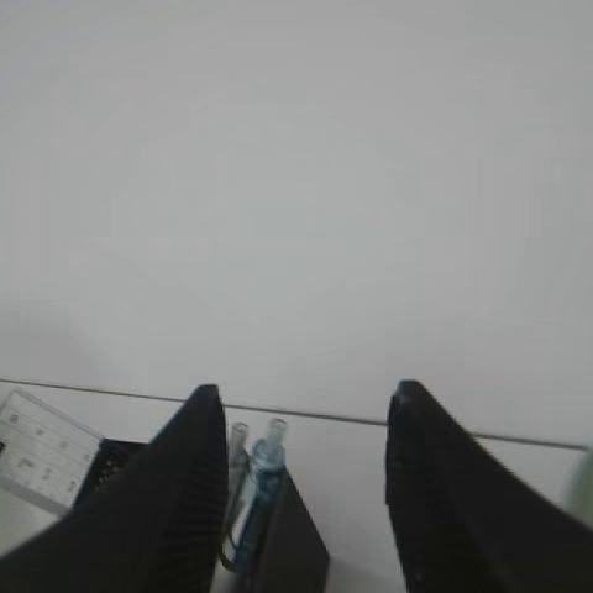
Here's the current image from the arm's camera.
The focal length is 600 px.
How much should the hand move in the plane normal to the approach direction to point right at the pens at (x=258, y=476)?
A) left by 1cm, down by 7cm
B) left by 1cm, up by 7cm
A
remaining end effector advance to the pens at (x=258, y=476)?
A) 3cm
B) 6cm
B
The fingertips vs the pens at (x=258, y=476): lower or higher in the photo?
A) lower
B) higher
B
